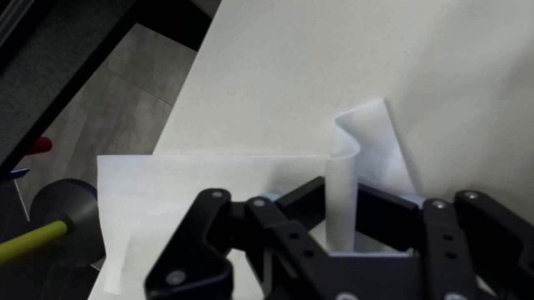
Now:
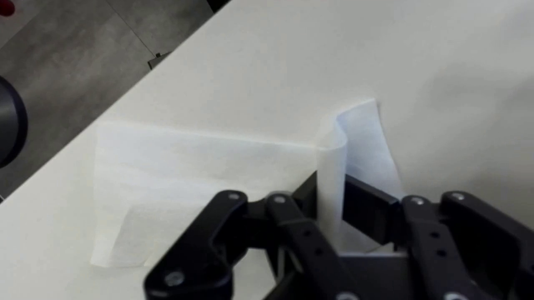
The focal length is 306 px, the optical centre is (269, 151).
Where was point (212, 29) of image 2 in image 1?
[169, 137]
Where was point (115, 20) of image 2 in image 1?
[144, 96]
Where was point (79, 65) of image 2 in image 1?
[131, 146]
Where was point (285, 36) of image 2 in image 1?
[235, 117]
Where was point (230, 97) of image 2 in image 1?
hidden
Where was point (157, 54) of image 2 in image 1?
hidden
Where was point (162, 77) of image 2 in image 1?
[144, 196]
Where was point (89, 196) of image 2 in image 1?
out of view
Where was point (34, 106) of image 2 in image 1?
hidden
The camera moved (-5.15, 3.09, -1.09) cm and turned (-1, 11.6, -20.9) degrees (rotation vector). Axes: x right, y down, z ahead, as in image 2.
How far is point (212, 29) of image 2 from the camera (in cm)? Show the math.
In image 1: (169, 137)
Lens distortion: small
Without the rotation = (169, 137) rotated by (1, -11.6, 20.9) degrees = (110, 80)
Disparity in x = 110 - 212 = -102 px
Pixels from centre = 110 - 269 = -159 px
Depth = (focal length · move right - pixels from centre · move ahead) / disparity = (306 · (-5.15) - (-159) · (-1.09)) / (-102) = (-1575.9 - 173.31) / (-102) = -1749.21 / (-102) = 17.1 cm
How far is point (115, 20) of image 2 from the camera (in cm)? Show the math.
In image 1: (144, 96)
Lens distortion: small
Without the rotation = (144, 96) rotated by (1, -11.6, 20.9) degrees = (98, 27)
Disparity in x = 98 - 115 = -17 px
Pixels from centre = 98 - 269 = -171 px
Depth = (focal length · move right - pixels from centre · move ahead) / disparity = (306 · (-5.15) - (-171) · (-1.09)) / (-17) = (-1575.9 - 186.39) / (-17) = -1762.29 / (-17) = 103.7 cm
